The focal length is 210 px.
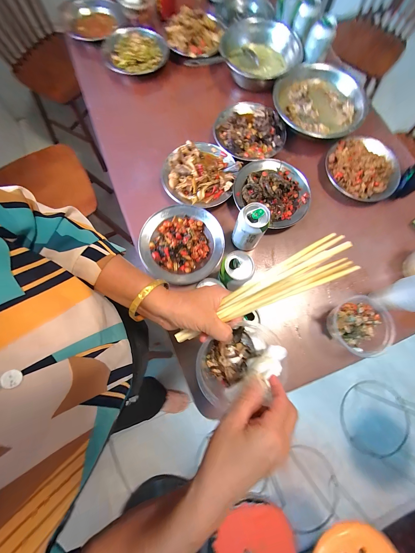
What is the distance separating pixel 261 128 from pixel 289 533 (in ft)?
3.793

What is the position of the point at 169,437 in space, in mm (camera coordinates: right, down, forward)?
(-203, 848, 1113)

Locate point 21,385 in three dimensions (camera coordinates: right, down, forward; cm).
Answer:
(-13.7, 8.1, 15.6)

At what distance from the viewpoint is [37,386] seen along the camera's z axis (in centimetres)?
16.5

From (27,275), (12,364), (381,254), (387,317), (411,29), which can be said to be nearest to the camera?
(12,364)

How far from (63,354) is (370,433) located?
1525 millimetres

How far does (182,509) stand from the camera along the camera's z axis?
193mm

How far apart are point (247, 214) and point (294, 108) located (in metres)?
0.405

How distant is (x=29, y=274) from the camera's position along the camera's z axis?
0.200 metres

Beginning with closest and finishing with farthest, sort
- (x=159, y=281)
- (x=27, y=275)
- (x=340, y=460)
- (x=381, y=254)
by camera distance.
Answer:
(x=27, y=275) < (x=159, y=281) < (x=381, y=254) < (x=340, y=460)

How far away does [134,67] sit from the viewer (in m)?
0.638

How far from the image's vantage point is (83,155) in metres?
1.394

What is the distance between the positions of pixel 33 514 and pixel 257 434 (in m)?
0.180

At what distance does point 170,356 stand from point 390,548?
99.7cm

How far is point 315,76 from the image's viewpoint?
0.594 meters

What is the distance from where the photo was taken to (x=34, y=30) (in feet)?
3.733

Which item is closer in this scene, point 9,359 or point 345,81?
point 9,359

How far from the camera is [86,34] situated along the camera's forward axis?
0.671 meters

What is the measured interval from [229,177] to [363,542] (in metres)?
1.174

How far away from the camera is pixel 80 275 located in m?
0.258

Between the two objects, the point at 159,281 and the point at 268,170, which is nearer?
the point at 159,281

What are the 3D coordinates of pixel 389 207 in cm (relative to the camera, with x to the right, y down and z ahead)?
(47.2, -17.9, 54.9)

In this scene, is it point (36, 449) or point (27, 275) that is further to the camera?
point (27, 275)
